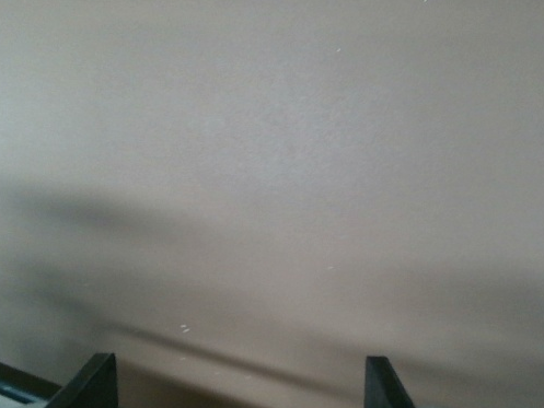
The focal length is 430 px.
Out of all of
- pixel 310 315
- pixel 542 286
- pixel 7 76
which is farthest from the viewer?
pixel 7 76

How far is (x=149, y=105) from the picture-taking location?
13.32 inches

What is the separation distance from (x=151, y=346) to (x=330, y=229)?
6.88 inches

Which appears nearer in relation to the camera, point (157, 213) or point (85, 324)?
point (157, 213)

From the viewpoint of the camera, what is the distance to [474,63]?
26.5cm

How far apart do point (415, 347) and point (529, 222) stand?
106mm

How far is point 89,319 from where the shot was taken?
14.15 inches

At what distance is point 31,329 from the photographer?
380mm

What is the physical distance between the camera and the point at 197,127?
325 millimetres

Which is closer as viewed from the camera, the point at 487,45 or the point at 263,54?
the point at 487,45

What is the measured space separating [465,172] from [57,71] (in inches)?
13.30

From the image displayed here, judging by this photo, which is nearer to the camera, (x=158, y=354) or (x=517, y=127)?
(x=517, y=127)

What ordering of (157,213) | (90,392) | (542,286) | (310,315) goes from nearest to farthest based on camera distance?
(90,392), (542,286), (310,315), (157,213)

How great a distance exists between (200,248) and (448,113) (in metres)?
0.199

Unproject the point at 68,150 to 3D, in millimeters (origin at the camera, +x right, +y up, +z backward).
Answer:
(-175, 46, -364)

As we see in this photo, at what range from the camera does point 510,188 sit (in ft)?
0.851

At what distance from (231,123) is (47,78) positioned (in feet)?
0.597

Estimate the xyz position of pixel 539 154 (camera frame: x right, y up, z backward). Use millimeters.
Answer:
(162, 30, -255)

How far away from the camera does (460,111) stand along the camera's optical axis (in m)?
0.268

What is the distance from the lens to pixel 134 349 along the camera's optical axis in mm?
345

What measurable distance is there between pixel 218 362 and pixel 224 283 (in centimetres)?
6.2

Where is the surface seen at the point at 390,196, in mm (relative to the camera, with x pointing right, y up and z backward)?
(79, 5, -282)

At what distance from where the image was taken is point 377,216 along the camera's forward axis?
28.5 cm
